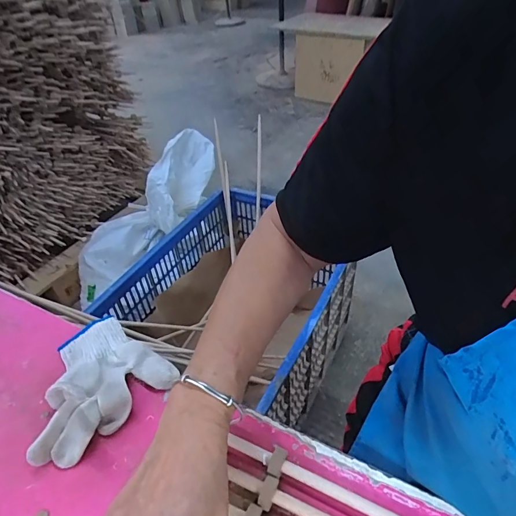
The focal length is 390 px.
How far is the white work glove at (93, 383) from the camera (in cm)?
41.6
